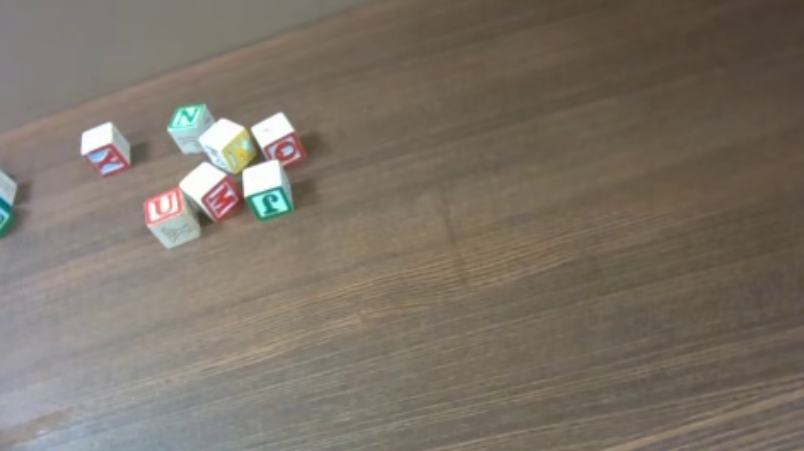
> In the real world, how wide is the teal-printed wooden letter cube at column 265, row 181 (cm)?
3.4 cm
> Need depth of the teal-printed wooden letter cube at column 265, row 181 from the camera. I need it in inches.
16.7 in
